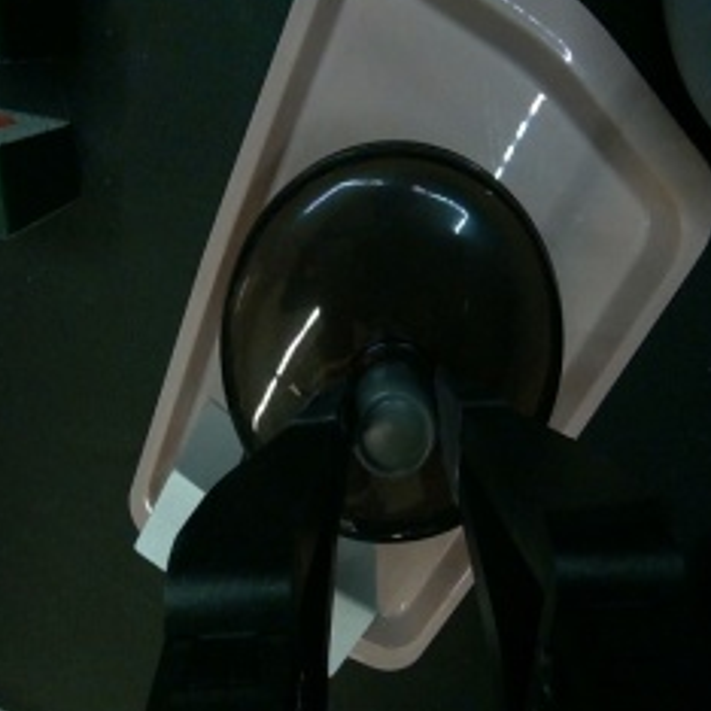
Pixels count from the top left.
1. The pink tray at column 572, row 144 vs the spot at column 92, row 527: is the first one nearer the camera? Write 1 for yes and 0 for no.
1
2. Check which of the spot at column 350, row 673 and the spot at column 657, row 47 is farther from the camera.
The spot at column 350, row 673
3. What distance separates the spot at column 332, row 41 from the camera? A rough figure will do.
154 millimeters
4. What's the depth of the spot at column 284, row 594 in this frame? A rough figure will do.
70 millimeters
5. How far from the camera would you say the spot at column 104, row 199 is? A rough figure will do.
180 millimeters
